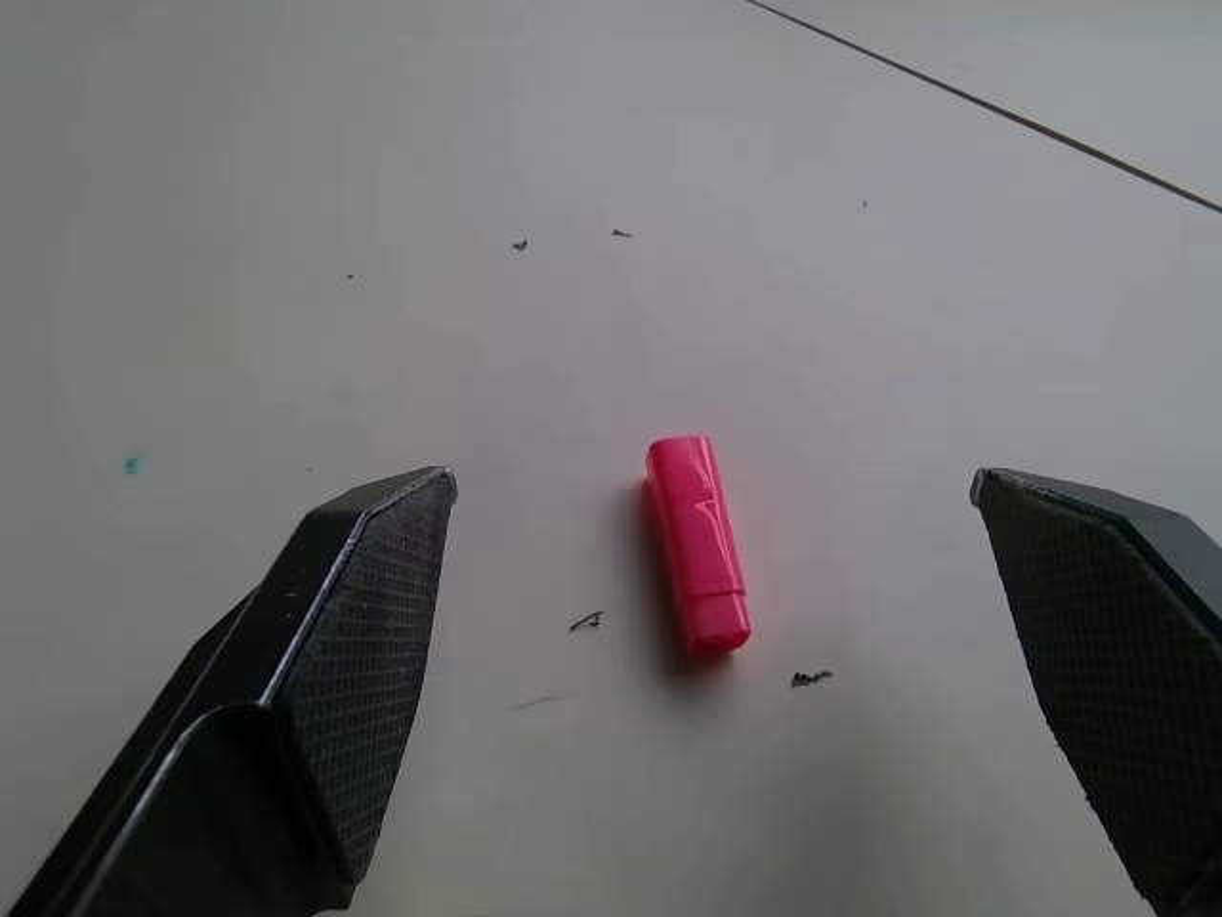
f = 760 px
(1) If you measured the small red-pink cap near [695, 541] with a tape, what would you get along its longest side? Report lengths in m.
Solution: 0.032m
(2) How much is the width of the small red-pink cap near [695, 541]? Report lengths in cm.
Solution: 1.1cm
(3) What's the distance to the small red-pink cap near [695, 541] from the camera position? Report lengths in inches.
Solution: 4.2in
